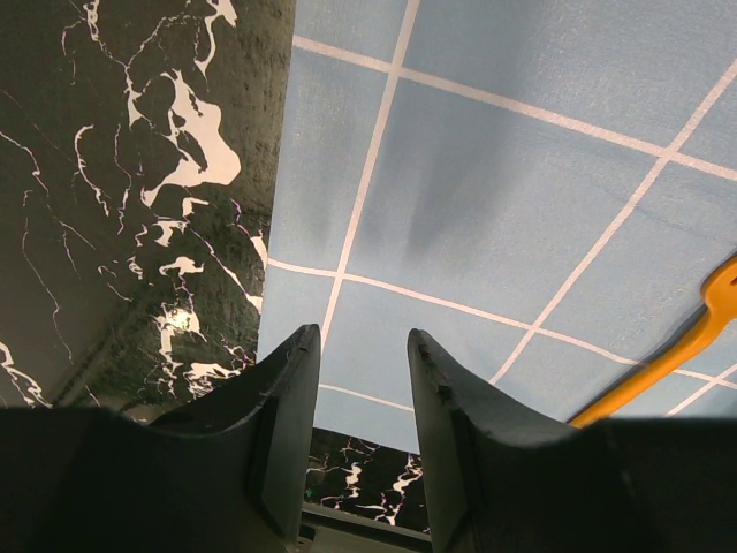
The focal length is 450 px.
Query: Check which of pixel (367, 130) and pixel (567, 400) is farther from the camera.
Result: Pixel (567, 400)
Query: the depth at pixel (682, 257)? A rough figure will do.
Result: 6 inches
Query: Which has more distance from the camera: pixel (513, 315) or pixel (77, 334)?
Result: Pixel (77, 334)
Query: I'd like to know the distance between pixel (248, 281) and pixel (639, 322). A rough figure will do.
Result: 6 inches
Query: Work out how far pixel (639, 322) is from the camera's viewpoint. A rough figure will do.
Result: 7 inches
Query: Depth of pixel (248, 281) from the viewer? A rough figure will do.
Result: 8 inches
